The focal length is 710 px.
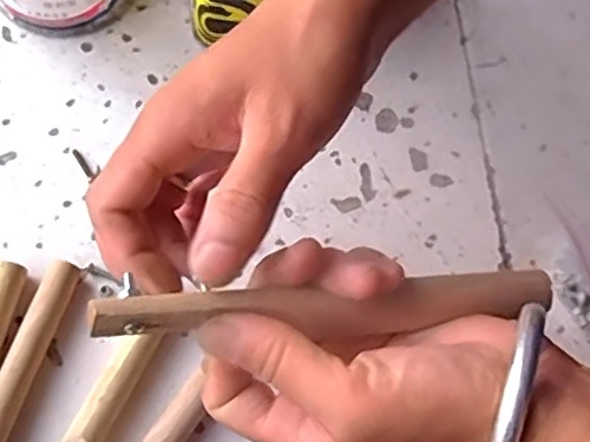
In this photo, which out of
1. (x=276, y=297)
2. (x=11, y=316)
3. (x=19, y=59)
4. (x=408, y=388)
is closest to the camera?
(x=408, y=388)

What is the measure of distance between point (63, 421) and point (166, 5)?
0.30 metres

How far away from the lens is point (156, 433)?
38.8 cm

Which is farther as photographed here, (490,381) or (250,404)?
(250,404)

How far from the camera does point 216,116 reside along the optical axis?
0.783ft

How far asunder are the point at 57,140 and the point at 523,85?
12.80 inches

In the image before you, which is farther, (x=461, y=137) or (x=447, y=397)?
(x=461, y=137)

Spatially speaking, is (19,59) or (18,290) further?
(19,59)

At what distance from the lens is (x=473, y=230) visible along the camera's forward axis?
0.47 m

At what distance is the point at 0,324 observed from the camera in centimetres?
40.3

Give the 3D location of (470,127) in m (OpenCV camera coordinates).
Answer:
(0.119, -0.064, 0.503)

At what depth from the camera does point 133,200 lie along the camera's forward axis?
0.25m

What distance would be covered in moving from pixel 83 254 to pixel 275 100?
251mm

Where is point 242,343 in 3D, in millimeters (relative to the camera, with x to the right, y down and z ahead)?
(-17, 40, 228)

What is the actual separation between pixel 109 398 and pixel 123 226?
0.594 feet

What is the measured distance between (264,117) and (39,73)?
306mm

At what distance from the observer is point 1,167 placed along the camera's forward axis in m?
0.45

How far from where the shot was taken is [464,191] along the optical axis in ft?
1.59

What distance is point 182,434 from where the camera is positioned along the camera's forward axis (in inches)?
15.46

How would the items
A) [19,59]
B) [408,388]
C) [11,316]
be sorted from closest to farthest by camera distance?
[408,388] → [11,316] → [19,59]

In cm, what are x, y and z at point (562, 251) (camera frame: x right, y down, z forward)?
(17.1, 2.1, 47.3)

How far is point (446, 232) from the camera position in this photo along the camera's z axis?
1.552ft

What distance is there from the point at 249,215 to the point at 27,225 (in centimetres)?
26.4
